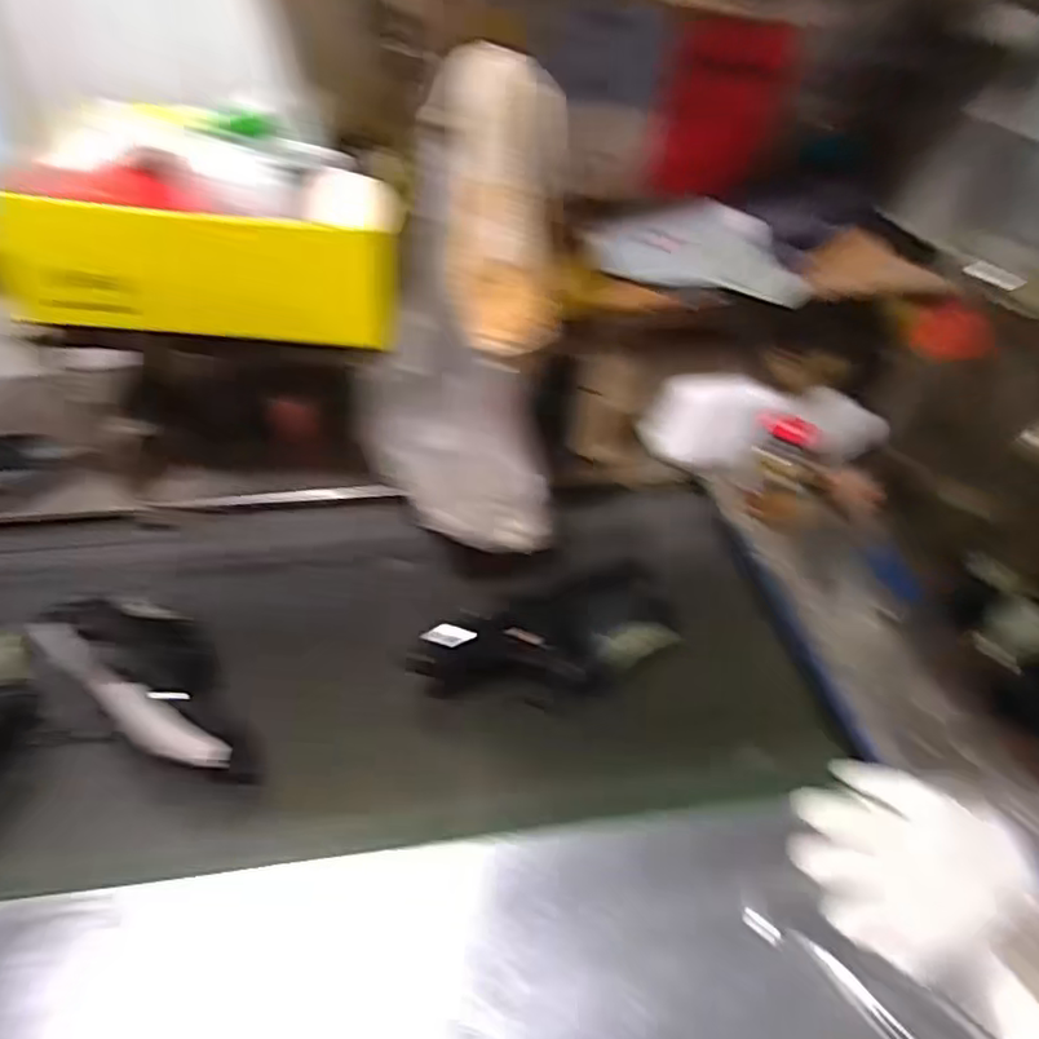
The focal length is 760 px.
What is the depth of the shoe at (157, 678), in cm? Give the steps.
Edge pixels: (77, 597), (259, 779)
Actual size across the line of sight ~ 24.5 cm
Size in the image = sqrt((259 - 77)**2 + (779 - 597)**2) = 257 px
Depth = focal length * actual size / size in the image = 760 * 24.5 / 257 = 72.5 cm
